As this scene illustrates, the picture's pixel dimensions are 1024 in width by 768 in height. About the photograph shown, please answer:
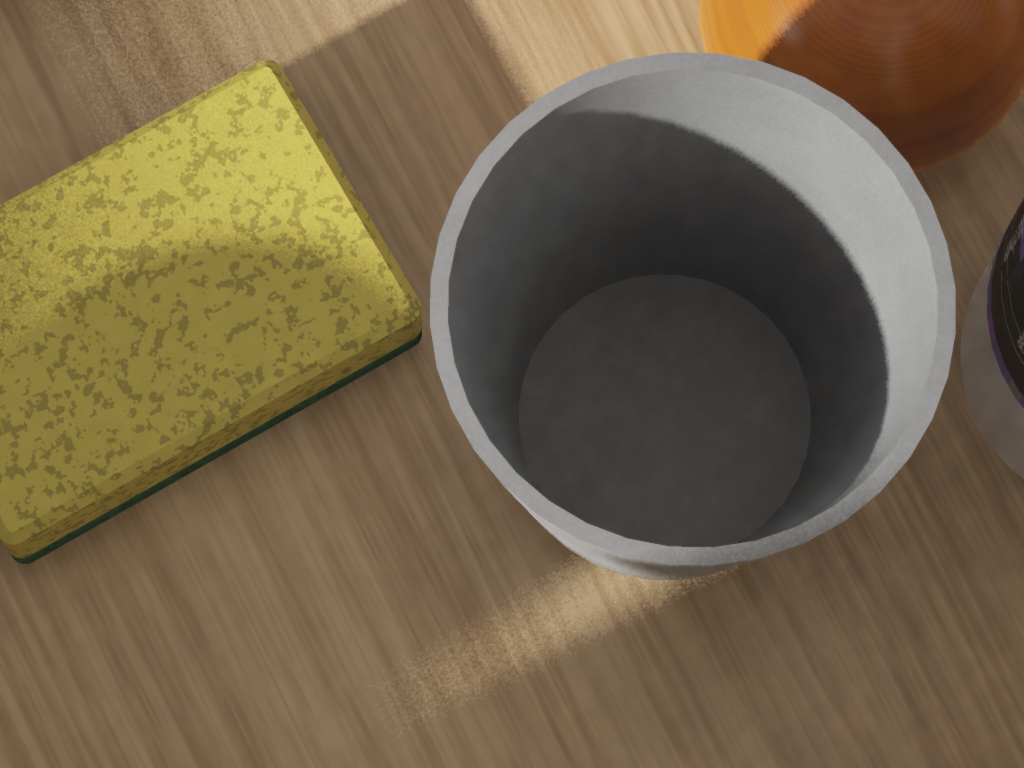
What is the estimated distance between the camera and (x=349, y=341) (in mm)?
736

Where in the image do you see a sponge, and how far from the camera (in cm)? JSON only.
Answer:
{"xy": [180, 305], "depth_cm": 73.7}

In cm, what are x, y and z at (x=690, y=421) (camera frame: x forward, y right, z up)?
(75.5, 3.3, -0.7)

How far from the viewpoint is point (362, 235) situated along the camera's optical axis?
74.0 cm

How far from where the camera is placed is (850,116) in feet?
2.202

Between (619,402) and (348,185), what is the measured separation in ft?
0.215

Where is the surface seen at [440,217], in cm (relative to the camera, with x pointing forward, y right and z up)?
(76.7, -1.4, 3.2)

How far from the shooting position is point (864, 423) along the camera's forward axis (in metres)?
0.705

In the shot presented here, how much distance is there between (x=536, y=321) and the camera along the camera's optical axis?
0.747 m

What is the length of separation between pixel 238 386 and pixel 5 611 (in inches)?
2.48

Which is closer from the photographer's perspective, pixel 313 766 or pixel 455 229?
pixel 455 229

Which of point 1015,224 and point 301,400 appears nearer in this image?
point 1015,224

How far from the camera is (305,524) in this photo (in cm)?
75.4

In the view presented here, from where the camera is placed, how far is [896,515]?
756 mm

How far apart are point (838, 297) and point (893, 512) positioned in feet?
0.177

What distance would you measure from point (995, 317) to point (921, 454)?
5.2cm

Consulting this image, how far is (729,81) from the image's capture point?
676 millimetres
